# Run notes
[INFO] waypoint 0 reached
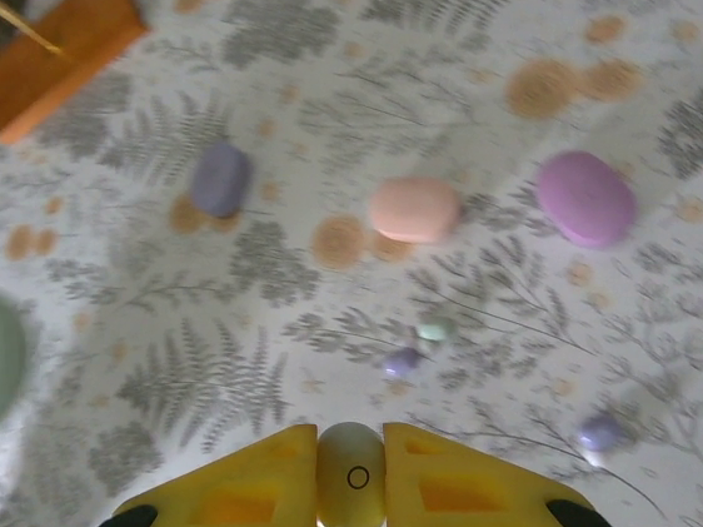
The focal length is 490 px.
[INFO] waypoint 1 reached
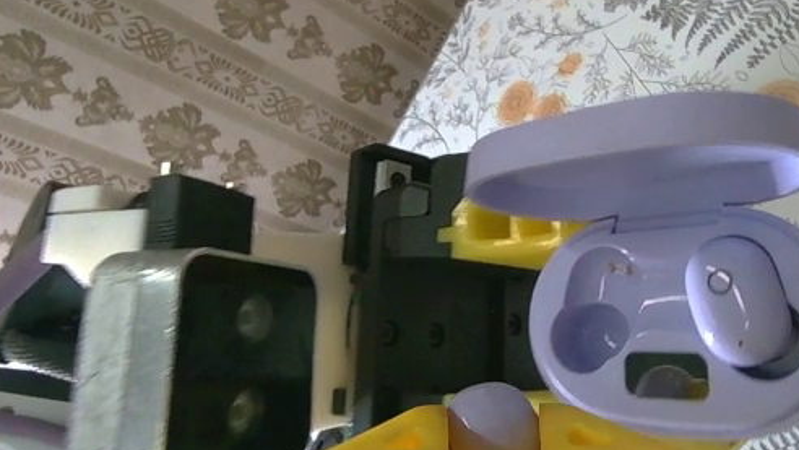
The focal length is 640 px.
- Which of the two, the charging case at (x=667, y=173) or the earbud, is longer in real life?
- The charging case.
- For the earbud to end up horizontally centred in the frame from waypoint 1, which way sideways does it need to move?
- Left.
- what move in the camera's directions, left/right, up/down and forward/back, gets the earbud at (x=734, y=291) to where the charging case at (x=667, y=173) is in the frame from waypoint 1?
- Left by 1.1 cm, up by 2.0 cm, forward by 0.2 cm.
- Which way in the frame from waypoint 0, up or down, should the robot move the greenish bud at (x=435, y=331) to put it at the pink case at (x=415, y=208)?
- Up.
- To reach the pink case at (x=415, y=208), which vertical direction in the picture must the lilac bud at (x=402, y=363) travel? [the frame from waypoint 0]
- Up.
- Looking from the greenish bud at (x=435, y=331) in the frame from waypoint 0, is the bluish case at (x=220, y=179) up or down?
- Up.
